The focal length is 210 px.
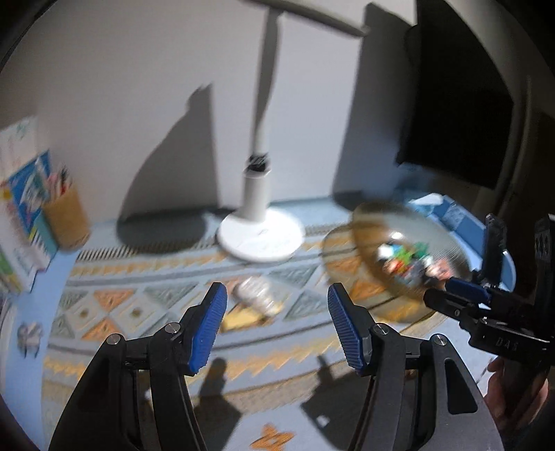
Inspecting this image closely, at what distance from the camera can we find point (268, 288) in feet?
0.924

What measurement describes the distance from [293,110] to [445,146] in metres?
0.408

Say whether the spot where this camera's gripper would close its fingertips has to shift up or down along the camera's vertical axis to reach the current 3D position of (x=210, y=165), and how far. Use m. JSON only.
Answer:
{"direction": "up", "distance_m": 0.164}

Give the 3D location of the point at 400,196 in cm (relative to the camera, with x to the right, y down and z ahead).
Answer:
(37.6, -10.7, 55.5)

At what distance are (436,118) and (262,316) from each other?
54.1 centimetres

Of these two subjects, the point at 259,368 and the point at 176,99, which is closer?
the point at 259,368

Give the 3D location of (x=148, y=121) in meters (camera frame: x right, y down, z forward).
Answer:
(-0.228, -0.198, 0.297)

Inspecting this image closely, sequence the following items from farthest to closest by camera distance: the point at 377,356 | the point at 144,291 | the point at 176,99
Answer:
the point at 176,99, the point at 144,291, the point at 377,356

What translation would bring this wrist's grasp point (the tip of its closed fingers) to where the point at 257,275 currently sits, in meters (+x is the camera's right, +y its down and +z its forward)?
(-0.027, 0.033, 0.192)

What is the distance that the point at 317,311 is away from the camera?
0.917ft

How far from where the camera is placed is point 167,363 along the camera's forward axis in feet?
0.183

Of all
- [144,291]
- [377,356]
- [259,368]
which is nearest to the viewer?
[377,356]

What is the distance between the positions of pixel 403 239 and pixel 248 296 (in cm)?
38.2

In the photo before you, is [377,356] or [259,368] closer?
[377,356]

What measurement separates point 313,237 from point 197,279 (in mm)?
231

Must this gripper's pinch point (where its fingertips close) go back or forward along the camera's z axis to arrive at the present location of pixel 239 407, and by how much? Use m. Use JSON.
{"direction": "forward", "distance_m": 0.034}

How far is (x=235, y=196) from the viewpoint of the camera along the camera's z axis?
1.468 feet

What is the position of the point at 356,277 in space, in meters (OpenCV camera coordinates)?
(0.136, 0.077, 0.336)

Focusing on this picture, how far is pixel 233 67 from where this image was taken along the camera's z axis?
0.287m

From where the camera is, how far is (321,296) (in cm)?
30.1

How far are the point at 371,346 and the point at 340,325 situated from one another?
2.4 cm

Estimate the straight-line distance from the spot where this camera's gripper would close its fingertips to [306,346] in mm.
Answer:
153

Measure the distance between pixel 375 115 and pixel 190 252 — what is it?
1.640ft

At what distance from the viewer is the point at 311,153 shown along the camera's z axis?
0.434 m

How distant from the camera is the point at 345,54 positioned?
0.309 meters

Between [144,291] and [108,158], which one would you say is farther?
[108,158]

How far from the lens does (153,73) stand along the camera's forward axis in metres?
0.245
